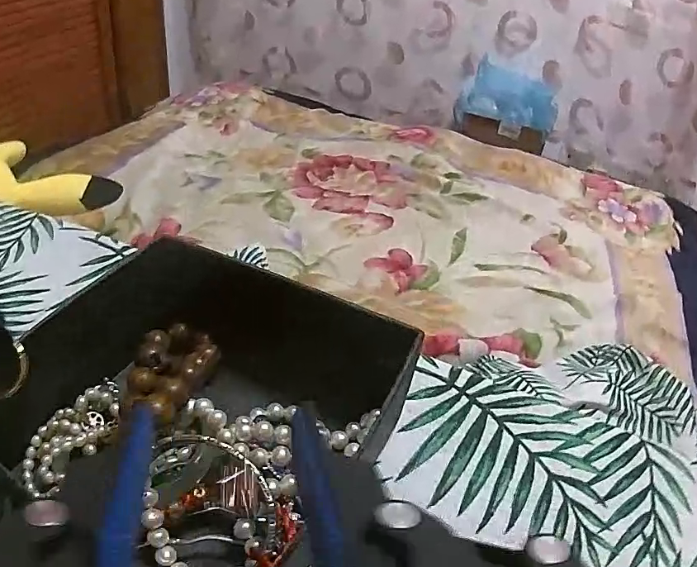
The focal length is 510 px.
Pixel column 136, row 115 lies at roughly 131 centimetres from the camera.
Pixel column 439, row 399 lies at roughly 24 centimetres from the camera.
Pixel column 545, row 81 lies at roughly 174 centimetres from the camera.
Pixel column 199, row 151 lies at roughly 110 centimetres from the camera.
Pixel column 444, row 330 lies at roughly 69 centimetres from the camera.
